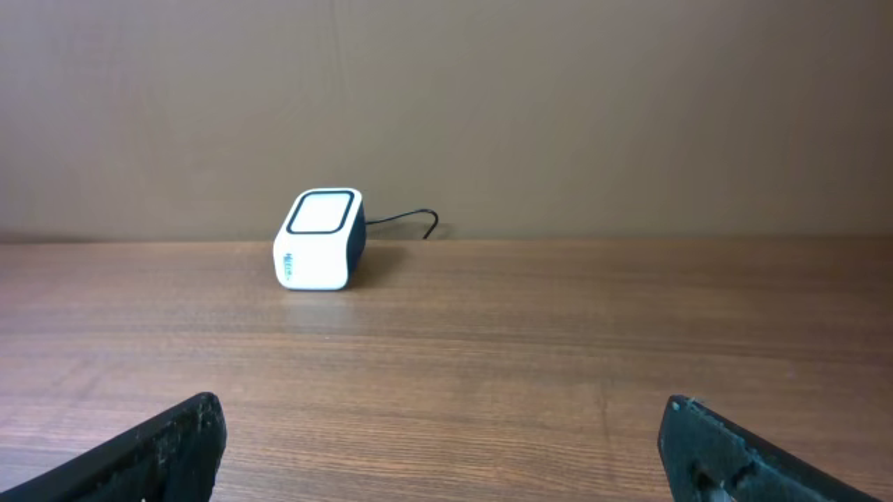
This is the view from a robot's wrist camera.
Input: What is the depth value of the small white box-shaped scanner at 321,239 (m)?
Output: about 0.514 meters
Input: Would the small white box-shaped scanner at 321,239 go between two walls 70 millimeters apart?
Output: no
